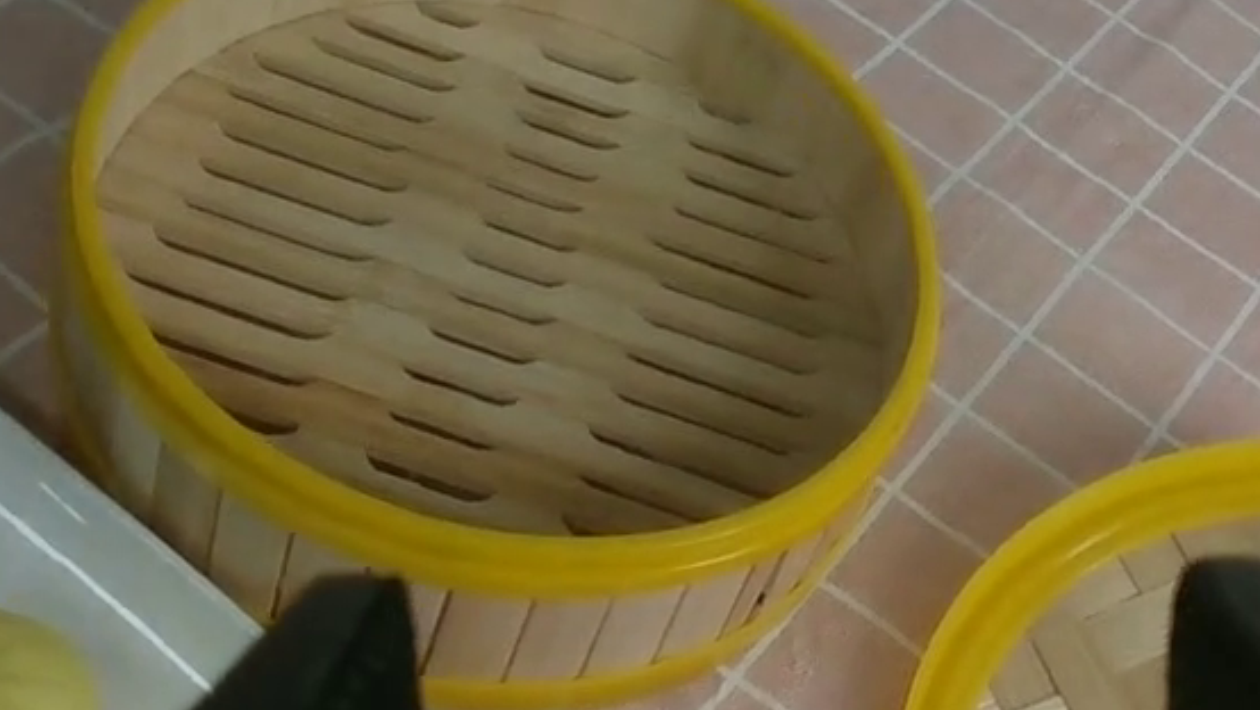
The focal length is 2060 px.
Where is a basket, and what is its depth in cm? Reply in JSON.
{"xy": [478, 556], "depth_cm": 45.0}
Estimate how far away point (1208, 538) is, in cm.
54.7
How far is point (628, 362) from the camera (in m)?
0.543
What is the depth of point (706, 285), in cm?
56.8
